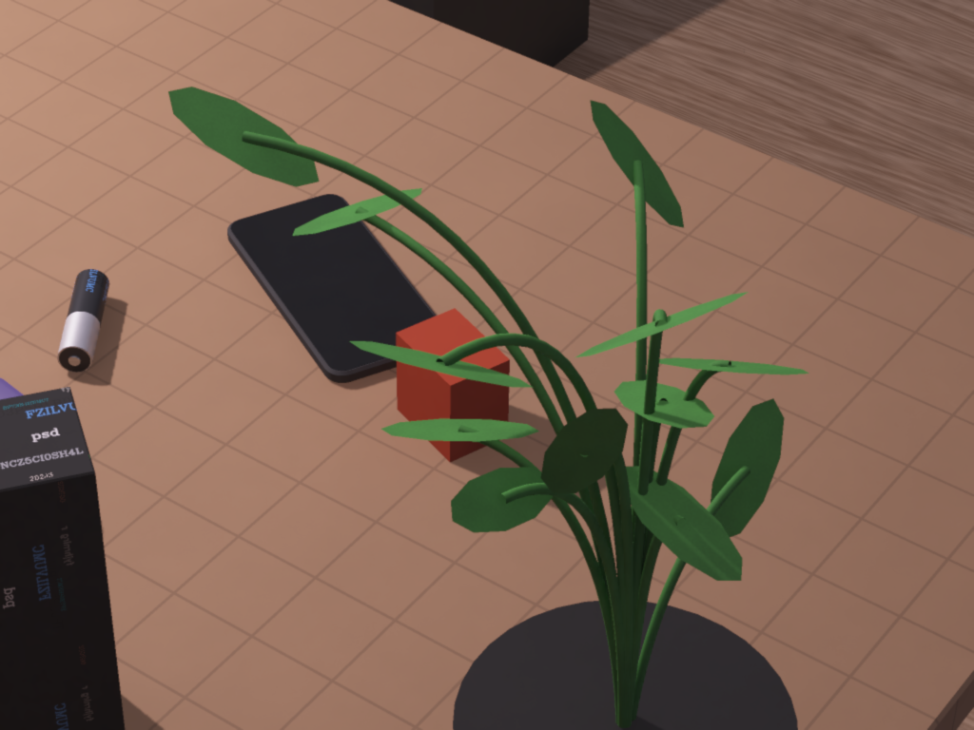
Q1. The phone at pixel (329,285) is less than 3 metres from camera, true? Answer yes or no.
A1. Yes

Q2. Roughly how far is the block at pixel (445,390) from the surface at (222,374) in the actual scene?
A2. 0.14 metres

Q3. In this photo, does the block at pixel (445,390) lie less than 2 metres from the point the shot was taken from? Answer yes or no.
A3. Yes

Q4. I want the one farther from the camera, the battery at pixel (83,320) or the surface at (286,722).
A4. The battery at pixel (83,320)

